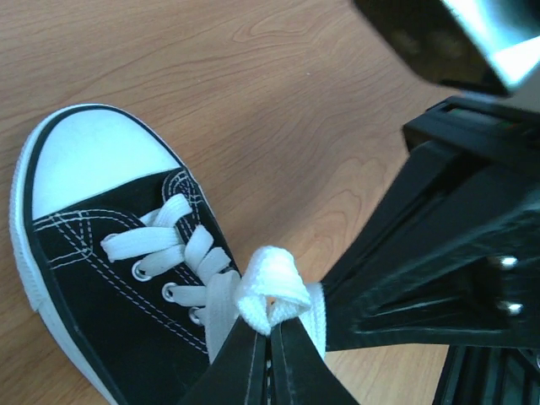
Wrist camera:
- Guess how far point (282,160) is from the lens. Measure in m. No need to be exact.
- 0.27 m
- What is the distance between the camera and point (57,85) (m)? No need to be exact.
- 0.21 m
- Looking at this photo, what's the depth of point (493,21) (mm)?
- 76 mm
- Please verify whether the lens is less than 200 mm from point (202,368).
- yes
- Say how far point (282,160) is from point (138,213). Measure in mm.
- 141 mm
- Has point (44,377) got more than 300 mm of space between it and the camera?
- no
